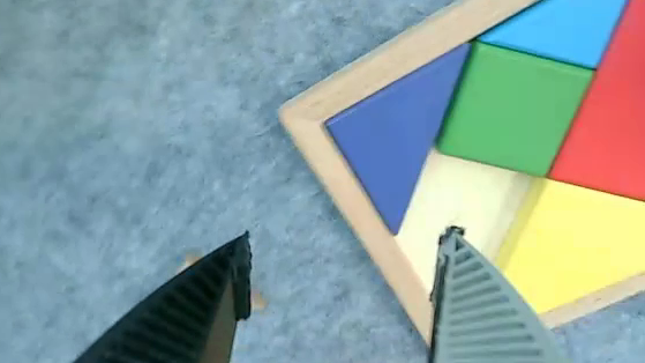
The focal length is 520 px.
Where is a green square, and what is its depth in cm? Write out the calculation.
Pixel: (517, 98)
Endpoints: (455, 96), (569, 124)
Size in the image = √((569 - 455)² + (124 - 96)²) = 117 px
True size ≈ 3.5 cm
Distance from the camera = focal length · true size / size in the image = 520 · 3.5 / 117 = 15.6 cm
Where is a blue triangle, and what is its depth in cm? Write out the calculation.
Pixel: (384, 135)
Endpoints: (352, 106), (433, 139)
Size in the image = √((433 - 352)² + (139 - 106)²) = 87 px
True size ≈ 2.7 cm
Distance from the camera = focal length · true size / size in the image = 520 · 2.7 / 87 = 16.1 cm
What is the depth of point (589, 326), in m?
0.20
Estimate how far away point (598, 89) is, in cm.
15.3
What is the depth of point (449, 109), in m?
0.16
